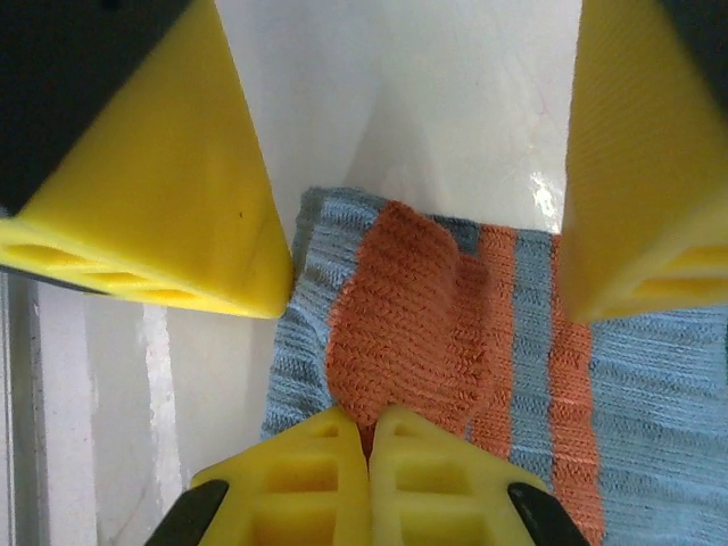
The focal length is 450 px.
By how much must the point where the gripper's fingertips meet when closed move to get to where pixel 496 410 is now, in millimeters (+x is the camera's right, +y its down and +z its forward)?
(30, -2, 8)

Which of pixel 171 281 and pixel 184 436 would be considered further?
pixel 184 436

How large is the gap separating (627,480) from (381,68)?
0.13 m

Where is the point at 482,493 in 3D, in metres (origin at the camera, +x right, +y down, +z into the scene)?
(0.017, 0.030, 0.061)

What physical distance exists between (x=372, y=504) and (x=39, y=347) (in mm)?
99

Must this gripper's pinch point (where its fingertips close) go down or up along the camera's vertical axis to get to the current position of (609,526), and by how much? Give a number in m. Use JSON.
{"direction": "down", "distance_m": 0.024}

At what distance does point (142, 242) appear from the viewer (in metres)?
0.06

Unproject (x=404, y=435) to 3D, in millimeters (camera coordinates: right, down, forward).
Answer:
(8, 29, 80)

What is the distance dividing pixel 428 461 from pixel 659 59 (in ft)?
0.20

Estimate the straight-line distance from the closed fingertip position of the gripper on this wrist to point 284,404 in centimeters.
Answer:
1.9

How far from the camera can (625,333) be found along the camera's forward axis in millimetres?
109

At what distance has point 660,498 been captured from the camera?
0.336 feet

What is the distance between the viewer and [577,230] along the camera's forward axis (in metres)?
0.07

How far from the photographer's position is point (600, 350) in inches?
4.26

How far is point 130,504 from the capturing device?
0.344 feet

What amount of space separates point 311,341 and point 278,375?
0.037ft

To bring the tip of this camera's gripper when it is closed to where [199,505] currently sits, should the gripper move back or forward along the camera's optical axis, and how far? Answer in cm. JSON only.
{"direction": "back", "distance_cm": 3.6}

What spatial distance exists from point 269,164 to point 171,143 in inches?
2.53

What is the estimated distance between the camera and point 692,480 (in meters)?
0.10

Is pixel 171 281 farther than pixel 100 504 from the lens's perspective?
No

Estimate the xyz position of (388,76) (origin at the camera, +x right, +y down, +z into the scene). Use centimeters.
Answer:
(0.8, -5.9, 13.4)

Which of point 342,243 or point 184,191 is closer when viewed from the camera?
point 184,191

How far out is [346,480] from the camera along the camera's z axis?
64 mm

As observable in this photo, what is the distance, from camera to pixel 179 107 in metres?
0.06

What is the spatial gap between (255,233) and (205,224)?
0.055 feet
